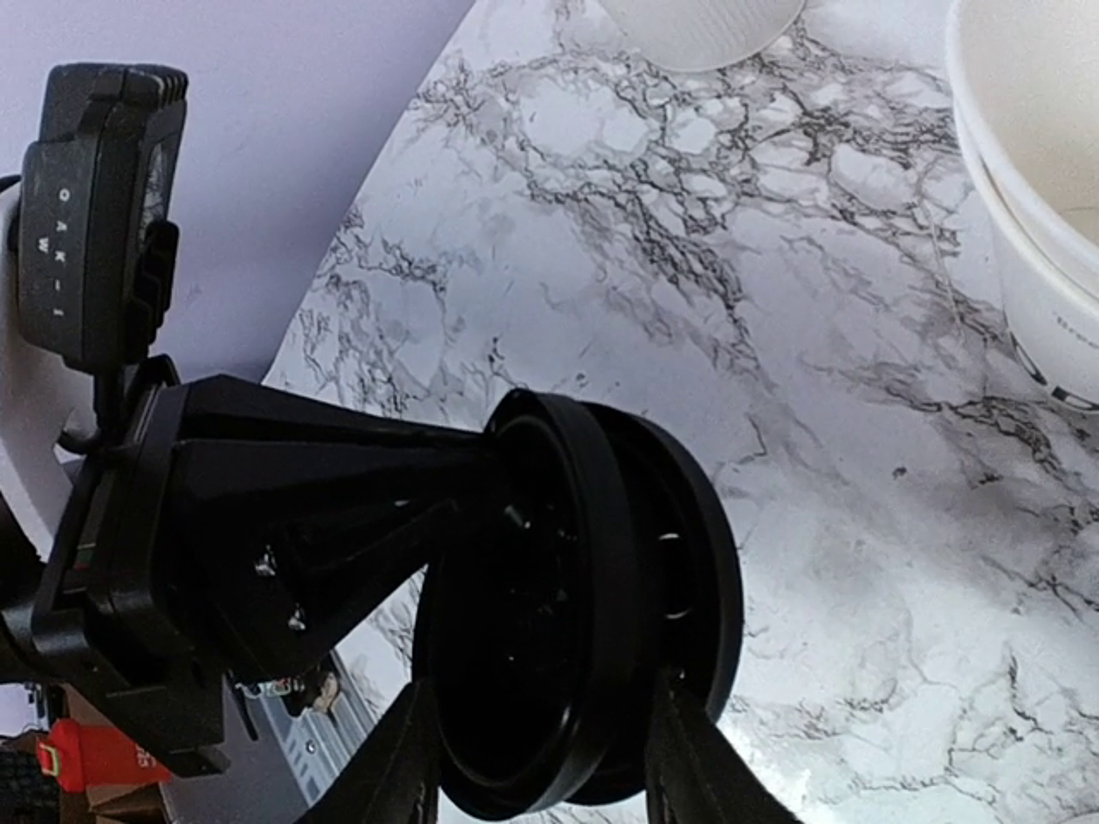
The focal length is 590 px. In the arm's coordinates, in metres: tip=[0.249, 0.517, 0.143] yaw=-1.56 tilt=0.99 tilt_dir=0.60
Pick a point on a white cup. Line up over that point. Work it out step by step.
White cup: at (689, 35)
Where the gripper would land: (774, 636)
Error right in the image ≈ 0.015 m (measured in the arm's xy plane; from this camera angle, the point appears left of the landing spot)
Error up in the image ≈ 0.260 m
Image right, in the arm's axes = (cos(yaw), sin(yaw)) = (cos(-1.56), sin(-1.56)) = (0.011, -1.000)
Image up, in the arm's axes = (-sin(yaw), cos(yaw)) = (1.000, 0.011)
Move = error right * image right + error up * image up = 0.015 * (0.011, -1.000) + 0.260 * (1.000, 0.011) = (0.260, -0.012) m
New position = tip + move = (0.249, 0.517) + (0.260, -0.012) = (0.509, 0.505) m
Length of the move = sqrt(0.260^2 + (-0.012)^2) = 0.260 m
Already lined up (within 0.02 m)? 0.260 >= 0.02, so no
